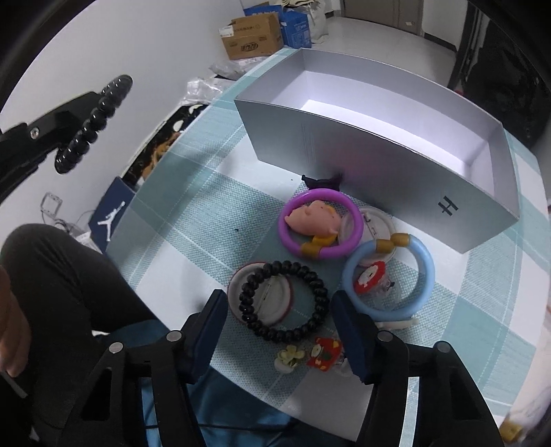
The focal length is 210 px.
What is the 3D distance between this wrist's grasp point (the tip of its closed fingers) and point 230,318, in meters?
0.037

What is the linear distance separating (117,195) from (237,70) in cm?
79.0

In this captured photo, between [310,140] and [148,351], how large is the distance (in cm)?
13.3

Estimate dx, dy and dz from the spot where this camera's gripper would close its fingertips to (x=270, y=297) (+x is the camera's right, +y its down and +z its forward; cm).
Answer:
(-0.7, 0.0, 0.0)

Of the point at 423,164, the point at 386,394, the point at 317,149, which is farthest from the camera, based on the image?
the point at 317,149

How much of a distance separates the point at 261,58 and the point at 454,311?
114.8cm

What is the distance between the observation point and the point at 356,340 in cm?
7.4

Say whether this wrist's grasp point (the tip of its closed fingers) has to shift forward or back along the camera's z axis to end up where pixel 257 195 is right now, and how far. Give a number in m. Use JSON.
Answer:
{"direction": "forward", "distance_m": 0.027}

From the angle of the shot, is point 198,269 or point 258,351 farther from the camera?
point 198,269

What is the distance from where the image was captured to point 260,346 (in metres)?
0.121

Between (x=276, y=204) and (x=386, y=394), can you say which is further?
(x=276, y=204)

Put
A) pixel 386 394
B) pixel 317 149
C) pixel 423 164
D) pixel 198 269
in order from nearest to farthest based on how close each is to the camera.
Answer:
pixel 386 394, pixel 423 164, pixel 317 149, pixel 198 269

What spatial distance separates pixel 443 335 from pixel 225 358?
0.484 ft

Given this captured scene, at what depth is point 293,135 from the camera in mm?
117

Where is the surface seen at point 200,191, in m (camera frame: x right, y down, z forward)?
(-0.067, -0.040, 0.167)

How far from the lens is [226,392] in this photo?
0.222 m

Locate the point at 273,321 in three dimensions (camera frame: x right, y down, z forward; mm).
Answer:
(-4, 51, 124)

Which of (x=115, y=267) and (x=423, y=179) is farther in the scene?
(x=115, y=267)

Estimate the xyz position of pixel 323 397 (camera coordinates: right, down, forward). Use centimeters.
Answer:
(2.7, 9.8, 10.3)

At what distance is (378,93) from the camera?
0.135 meters

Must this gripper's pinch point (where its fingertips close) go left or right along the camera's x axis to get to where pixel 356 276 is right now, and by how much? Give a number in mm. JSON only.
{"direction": "right", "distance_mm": 45}

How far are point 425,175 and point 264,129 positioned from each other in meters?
0.100

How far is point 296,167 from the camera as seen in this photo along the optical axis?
149 millimetres

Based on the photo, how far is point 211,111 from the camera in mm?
203

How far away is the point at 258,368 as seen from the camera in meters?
0.116

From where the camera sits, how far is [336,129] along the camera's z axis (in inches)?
3.70

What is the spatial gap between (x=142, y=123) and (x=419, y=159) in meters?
1.047
